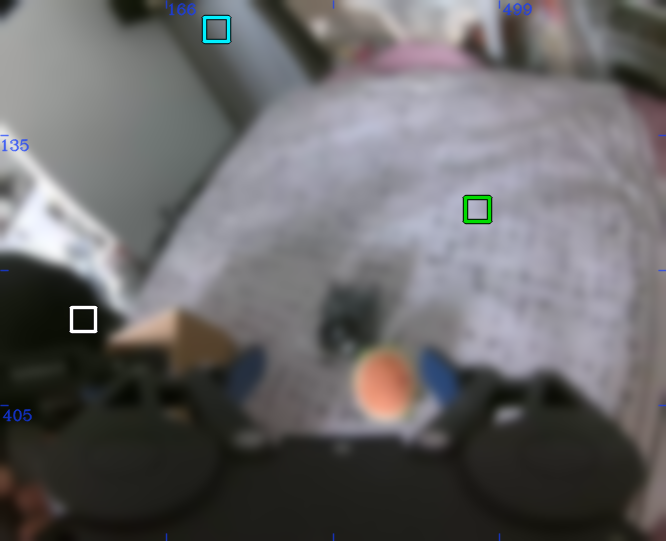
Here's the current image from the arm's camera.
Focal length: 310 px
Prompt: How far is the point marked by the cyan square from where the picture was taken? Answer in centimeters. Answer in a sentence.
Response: Measured from the camera, the point marked by the cyan square is 100.7 cm away.

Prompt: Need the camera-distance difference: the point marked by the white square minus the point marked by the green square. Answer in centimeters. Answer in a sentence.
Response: The depth gap between the point marked by the green square and the farther point marked by the white square is 49.9 cm.

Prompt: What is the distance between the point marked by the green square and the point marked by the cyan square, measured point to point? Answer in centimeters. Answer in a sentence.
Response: Measured in 3D, the distance from the point marked by the green square to the point marked by the cyan square is 146.1 cm.

